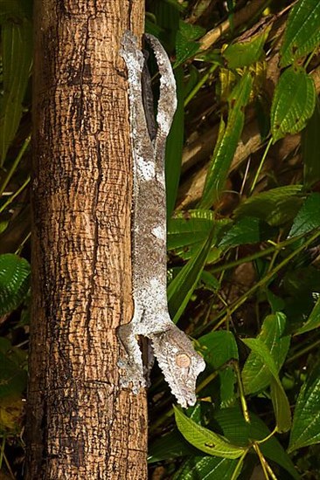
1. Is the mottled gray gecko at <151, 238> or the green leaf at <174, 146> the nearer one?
The mottled gray gecko.
